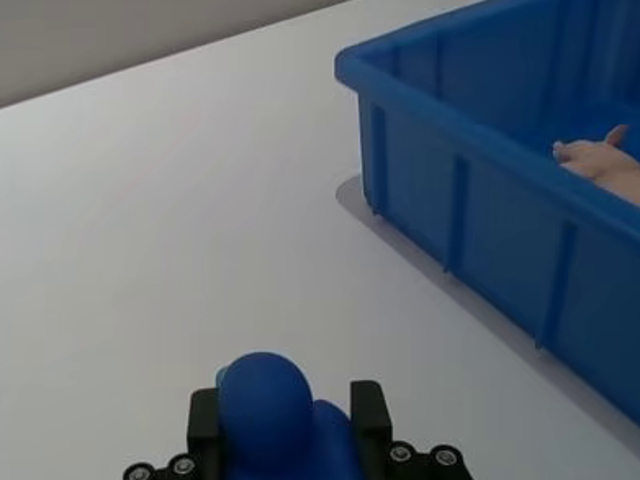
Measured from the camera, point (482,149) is 20 centimetres away.
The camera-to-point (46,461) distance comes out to 20 centimetres.
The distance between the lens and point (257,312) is 25 centimetres.
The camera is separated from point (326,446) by 17 centimetres.
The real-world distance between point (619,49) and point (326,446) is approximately 27 centimetres.
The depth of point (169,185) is 32 centimetres.
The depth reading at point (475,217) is 23 centimetres.
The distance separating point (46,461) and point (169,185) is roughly 15 centimetres.
